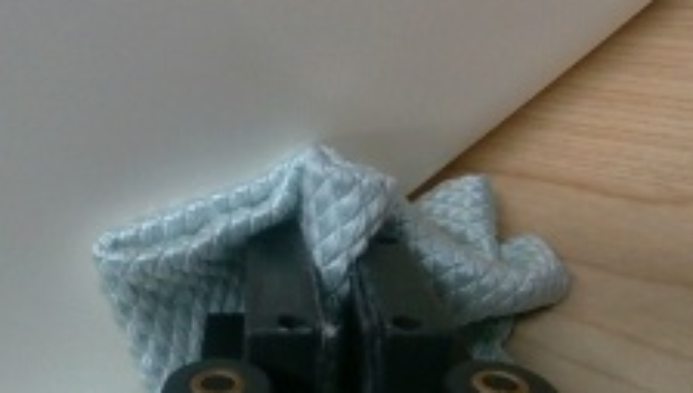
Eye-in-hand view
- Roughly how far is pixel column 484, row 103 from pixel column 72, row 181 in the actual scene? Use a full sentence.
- From pixel column 484, row 103 to pixel column 72, row 181 it is 8.0 cm.
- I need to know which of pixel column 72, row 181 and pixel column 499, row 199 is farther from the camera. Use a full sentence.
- Depth comparison of pixel column 72, row 181 and pixel column 499, row 199: the farther is pixel column 499, row 199.
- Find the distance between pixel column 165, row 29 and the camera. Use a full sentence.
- Along the camera's viewing axis, pixel column 165, row 29 is 9.3 cm out.
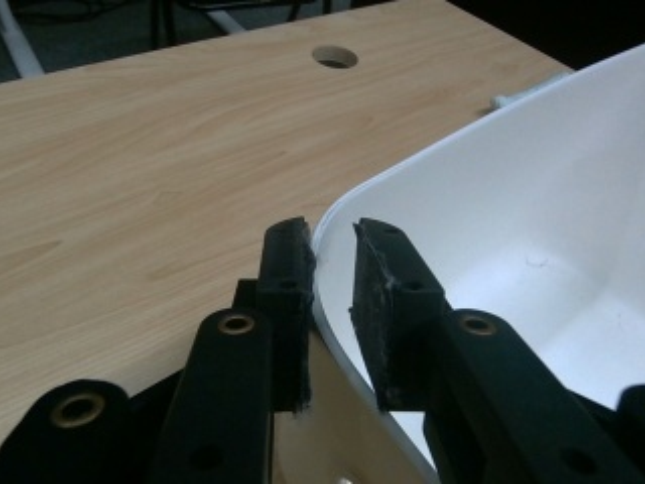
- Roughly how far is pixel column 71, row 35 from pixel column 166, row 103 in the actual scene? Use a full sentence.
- From pixel column 71, row 35 to pixel column 166, row 103 it is 153.6 cm.
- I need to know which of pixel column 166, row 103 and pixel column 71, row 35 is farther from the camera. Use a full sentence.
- Depth comparison of pixel column 166, row 103 and pixel column 71, row 35: the farther is pixel column 71, row 35.
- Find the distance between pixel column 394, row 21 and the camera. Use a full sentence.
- Along the camera's viewing axis, pixel column 394, row 21 is 54.8 cm out.
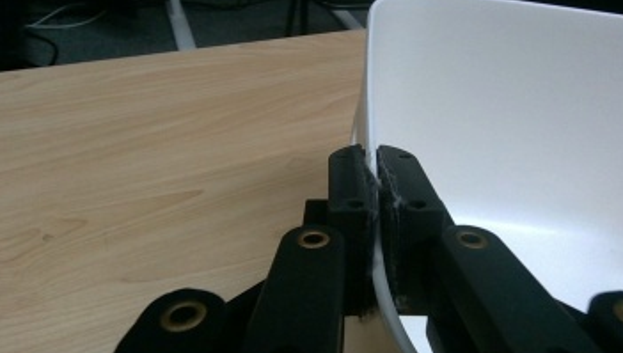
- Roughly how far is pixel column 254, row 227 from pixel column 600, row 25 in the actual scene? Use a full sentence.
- From pixel column 254, row 227 to pixel column 600, row 25 it is 23.0 cm.
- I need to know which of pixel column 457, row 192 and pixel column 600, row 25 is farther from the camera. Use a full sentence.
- Depth comparison of pixel column 457, row 192 and pixel column 600, row 25: the farther is pixel column 457, row 192.
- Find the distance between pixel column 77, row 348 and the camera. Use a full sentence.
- Along the camera's viewing axis, pixel column 77, row 348 is 20.0 cm out.
